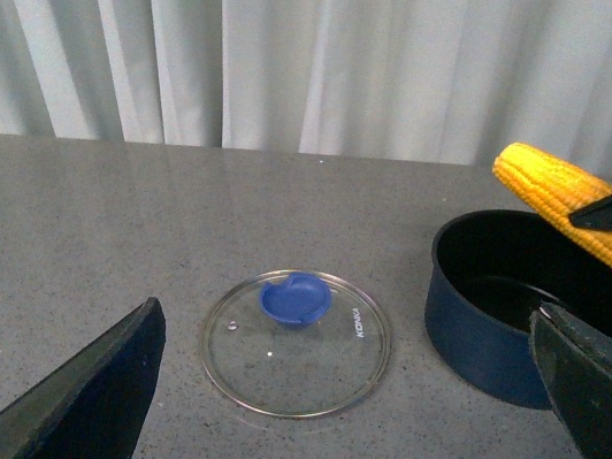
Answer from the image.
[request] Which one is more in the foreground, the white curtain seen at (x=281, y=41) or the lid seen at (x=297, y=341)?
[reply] The lid
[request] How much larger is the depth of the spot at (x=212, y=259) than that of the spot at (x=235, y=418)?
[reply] ~16.8 centimetres
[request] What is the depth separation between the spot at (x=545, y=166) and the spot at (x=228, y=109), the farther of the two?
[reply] ~38.6 centimetres
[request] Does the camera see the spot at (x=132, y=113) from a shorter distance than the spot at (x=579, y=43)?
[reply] No
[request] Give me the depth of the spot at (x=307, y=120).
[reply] ~71.4 centimetres
